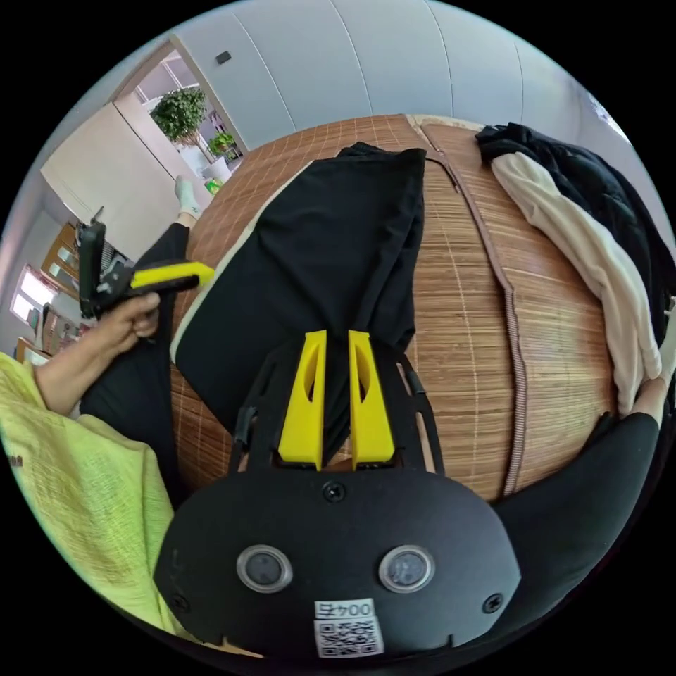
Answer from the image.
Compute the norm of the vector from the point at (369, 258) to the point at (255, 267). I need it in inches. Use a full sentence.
The distance of the point at (369, 258) from the point at (255, 267) is about 7.7 inches.
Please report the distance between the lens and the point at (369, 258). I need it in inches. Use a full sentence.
In this image, the depth of the point at (369, 258) is roughly 10.1 inches.
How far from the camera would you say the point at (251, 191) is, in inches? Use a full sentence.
Along the camera's viewing axis, the point at (251, 191) is 18.5 inches out.
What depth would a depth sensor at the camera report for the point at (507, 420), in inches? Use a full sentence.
Along the camera's viewing axis, the point at (507, 420) is 6.4 inches out.
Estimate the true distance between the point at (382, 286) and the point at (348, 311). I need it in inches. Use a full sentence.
The Euclidean distance from the point at (382, 286) to the point at (348, 311) measures 2.1 inches.
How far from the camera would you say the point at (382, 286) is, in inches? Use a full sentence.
From where the picture was taken, the point at (382, 286) is about 9.4 inches away.
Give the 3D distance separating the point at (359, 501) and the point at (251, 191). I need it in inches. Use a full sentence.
Measured in 3D, the distance from the point at (359, 501) to the point at (251, 191) is 28.8 inches.
